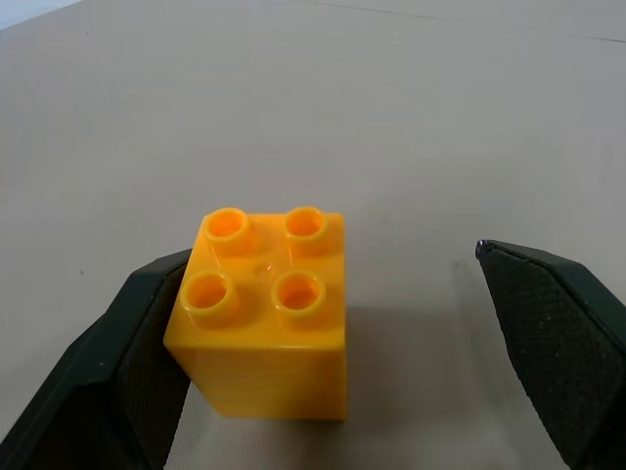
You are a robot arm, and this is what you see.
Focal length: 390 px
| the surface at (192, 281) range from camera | 7 cm |
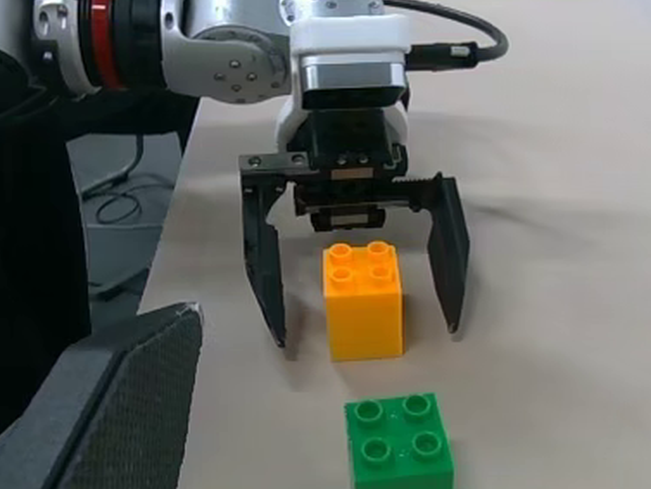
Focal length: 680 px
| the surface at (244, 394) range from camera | 27 cm |
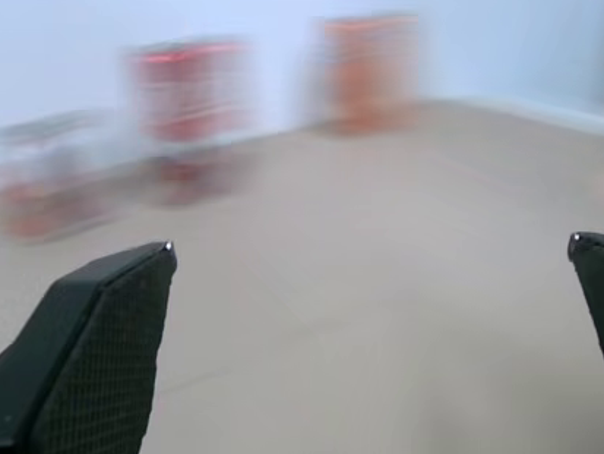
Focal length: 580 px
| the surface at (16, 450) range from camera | 6 cm |
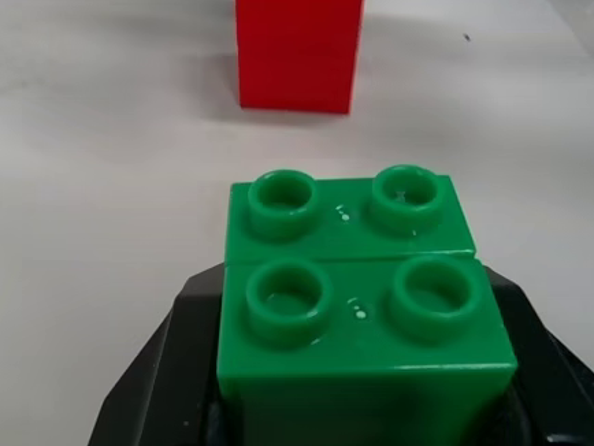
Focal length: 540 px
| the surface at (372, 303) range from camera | 7 cm |
